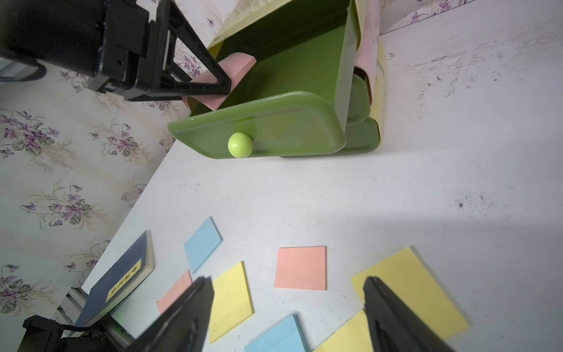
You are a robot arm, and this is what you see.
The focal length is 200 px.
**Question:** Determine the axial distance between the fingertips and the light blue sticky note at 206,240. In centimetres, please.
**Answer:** 23.6 cm

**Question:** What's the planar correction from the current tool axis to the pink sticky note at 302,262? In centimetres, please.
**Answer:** right: 2.5 cm and down: 14.3 cm

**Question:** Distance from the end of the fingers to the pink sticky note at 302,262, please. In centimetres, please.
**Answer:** 20.2 cm

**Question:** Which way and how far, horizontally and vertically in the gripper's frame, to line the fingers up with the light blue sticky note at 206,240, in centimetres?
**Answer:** left: 15.7 cm and down: 19.8 cm

